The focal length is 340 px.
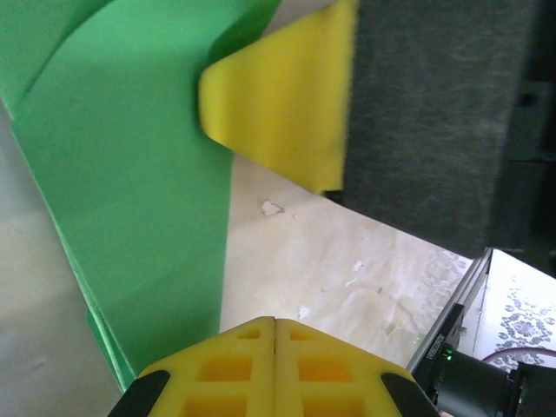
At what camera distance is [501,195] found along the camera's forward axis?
71 mm

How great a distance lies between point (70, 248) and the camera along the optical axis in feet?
0.23

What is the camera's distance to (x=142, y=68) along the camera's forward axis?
73 millimetres

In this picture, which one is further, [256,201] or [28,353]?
[256,201]

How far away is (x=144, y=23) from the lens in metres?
0.07

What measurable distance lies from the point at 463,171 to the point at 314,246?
84 mm

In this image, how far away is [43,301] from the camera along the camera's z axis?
0.223 ft

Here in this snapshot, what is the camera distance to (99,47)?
0.215 feet

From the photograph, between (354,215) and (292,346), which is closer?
(292,346)

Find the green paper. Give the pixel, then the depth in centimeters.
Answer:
(130, 200), 7.7 centimeters

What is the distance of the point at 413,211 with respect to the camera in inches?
2.54

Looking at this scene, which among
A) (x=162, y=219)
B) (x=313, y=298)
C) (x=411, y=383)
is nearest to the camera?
(x=411, y=383)

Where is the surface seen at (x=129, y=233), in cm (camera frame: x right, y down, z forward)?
(-3.3, 0.5, 7.9)

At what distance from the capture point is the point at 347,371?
0.227ft

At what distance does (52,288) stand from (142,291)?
0.02m

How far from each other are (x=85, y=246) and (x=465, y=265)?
446mm

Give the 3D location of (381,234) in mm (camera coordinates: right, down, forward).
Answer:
(63, 13, 195)

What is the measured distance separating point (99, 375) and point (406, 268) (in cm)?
21.2
